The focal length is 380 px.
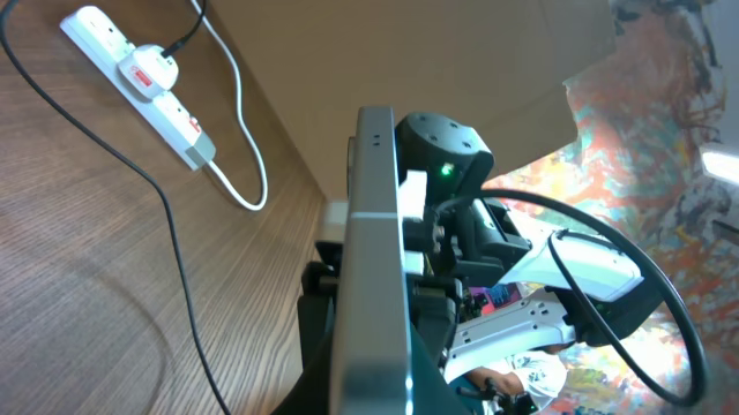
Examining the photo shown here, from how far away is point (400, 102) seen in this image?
0.88m

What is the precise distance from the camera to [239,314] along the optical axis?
45.0 cm

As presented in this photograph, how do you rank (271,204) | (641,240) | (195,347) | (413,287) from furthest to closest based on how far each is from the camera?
(641,240) → (271,204) → (195,347) → (413,287)

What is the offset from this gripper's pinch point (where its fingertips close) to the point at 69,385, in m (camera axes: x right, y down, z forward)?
(-0.203, 0.087, 0.156)

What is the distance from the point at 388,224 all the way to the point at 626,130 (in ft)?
9.19

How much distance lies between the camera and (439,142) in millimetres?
245

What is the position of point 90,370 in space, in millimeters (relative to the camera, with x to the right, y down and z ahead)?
(-202, 117, 266)

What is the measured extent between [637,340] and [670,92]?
1.75 meters

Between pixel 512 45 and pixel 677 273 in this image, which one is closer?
pixel 512 45

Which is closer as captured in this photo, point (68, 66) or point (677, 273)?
point (68, 66)

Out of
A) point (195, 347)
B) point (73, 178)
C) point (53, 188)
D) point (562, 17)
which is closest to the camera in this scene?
point (53, 188)

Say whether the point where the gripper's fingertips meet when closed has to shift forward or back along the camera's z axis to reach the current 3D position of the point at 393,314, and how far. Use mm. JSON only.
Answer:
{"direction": "back", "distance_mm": 28}

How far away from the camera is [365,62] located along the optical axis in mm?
842

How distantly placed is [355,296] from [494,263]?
0.849 feet

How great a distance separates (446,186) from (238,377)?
31.3cm

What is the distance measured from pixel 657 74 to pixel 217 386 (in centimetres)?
283.9

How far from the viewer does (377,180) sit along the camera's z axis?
0.326ft

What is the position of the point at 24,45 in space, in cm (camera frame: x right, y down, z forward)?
(-31.0, -14.6, 33.2)

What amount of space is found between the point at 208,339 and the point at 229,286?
0.262 feet

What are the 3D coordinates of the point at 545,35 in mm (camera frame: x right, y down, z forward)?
(393, -390, 833)

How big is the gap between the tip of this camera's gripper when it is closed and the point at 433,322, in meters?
0.12

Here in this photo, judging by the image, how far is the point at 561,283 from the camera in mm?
383

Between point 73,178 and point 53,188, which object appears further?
point 73,178

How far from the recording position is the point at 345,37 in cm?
82.1

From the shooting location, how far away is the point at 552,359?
1.80 metres

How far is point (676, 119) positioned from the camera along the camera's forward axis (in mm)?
2322

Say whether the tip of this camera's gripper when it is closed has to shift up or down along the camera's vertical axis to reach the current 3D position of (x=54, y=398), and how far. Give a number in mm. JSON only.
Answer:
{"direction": "down", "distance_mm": 90}
